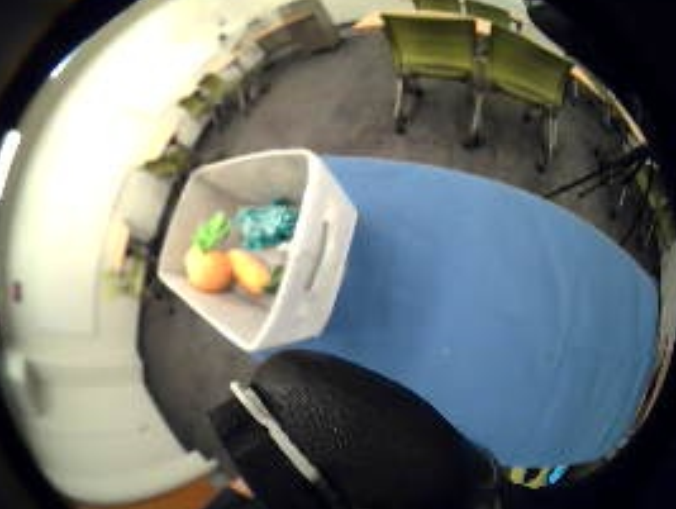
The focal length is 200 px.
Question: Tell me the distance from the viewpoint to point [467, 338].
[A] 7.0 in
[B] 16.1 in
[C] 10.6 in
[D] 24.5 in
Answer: C

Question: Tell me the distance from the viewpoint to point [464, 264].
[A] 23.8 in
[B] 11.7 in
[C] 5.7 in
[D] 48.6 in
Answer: B

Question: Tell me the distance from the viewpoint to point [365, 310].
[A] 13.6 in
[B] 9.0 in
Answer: A

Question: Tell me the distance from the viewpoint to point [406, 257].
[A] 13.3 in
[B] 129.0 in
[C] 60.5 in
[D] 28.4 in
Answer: A

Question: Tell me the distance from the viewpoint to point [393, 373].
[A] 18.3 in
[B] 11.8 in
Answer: B

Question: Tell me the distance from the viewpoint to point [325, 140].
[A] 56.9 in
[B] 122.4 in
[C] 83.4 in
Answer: A

